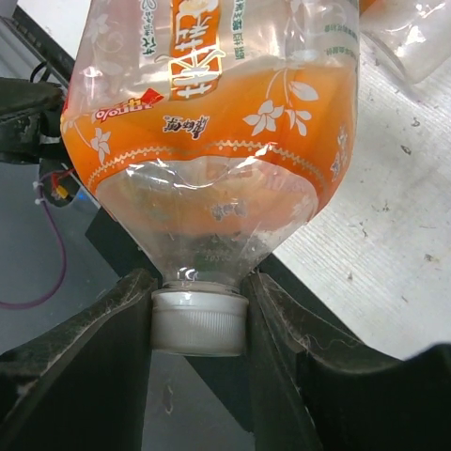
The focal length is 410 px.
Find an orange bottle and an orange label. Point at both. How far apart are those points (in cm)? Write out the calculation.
Orange bottle: at (209, 117), depth ≈ 12.4 cm
Orange label: at (194, 51), depth ≈ 13.5 cm
Offset across the image ≈ 2.6 cm
Depth offset = 13.5 - 12.4 = 1.1 cm
Distance = sqrt(offset across the image^2 + depth offset^2) = sqrt(2.6^2 + 1.1^2) = 2.8 cm
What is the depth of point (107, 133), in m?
0.134
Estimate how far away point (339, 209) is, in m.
0.389
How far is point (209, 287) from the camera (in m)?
0.123
